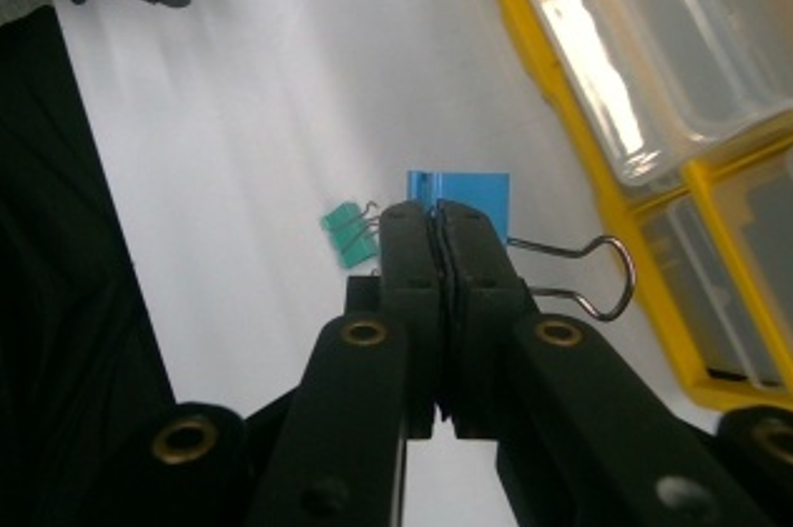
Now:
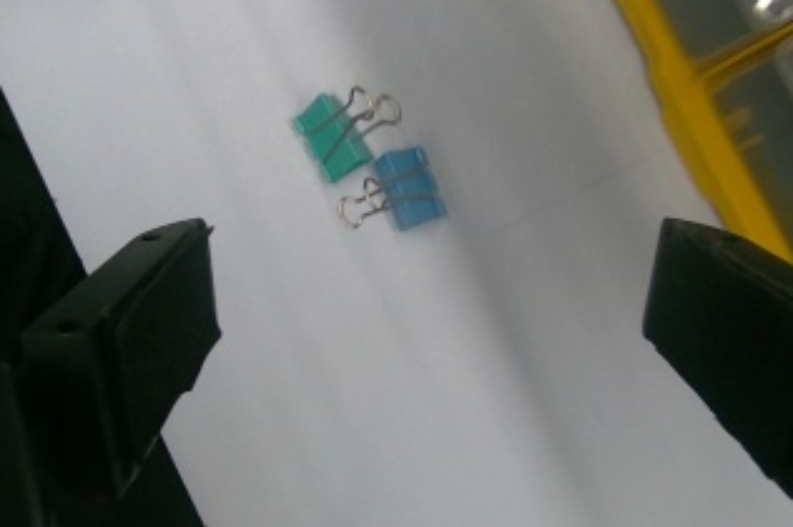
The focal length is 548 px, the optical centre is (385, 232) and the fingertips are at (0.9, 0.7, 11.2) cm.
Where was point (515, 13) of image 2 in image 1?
[497, 150]
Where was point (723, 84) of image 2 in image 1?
[644, 220]
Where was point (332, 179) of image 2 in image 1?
[347, 265]
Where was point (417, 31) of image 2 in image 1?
[421, 160]
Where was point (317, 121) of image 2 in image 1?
[340, 222]
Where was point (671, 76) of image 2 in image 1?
[610, 207]
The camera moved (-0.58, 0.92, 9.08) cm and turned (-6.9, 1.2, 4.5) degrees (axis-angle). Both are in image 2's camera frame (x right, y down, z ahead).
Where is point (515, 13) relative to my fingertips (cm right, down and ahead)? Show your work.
In image 1: (497, 150)
Lens distortion: small
Corrected for the turn = (497, 150) rotated by (6.9, -1.2, -4.5) degrees = (478, 73)
Shift in y = 73 - 13 = 60 px
Pixels from centre = 73 - 232 = -159 px
Depth = (focal length * move down - pixels from centre * move ahead) / shift = (548 * 0.92 - (-159) * 9.08) / 60 = (504.16 - (-1443.72)) / 60 = 1947.88 / 60 = 32.5 cm
Right of the camera = (x - centre x) * depth / focal length = (515 - 385) * 32.5 / 548 = 7.7 cm
Down from the camera = (y - centre y) * depth / focal length = (13 - 232) * 32.5 / 548 = -13.0 cm
From the fingertips = (right, down, depth) - fingertips = (7.7, -13.0, 32.5) - (0.9, 0.7, 11.2) = (6.8, -13.7, 21.3) cm
Is that point where the fingertips would close? no
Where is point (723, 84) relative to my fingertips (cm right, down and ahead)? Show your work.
In image 1: (644, 220)
Lens distortion: small
Corrected for the turn = (644, 220) rotated by (6.9, -1.2, -4.5) degrees = (629, 134)
Shift in x = 629 - 723 = -94 px
Pixels from centre = 629 - 385 = 244 px
Depth = (focal length * move right - pixels from centre * move ahead) / shift = (548 * (-0.58) - 244 * 9.08) / (-94) = (-317.84 - 2215.52) / (-94) = -2533.36 / (-94) = 27.0 cm
Right of the camera ~ 16.9 cm
Down from the camera ~ -7.4 cm
From the fingertips = (right, down, depth) - fingertips = (16.9, -7.4, 27.0) - (0.9, 0.7, 11.2) = (16.0, -8.1, 15.8) cm
Is that point where the fingertips would close? no
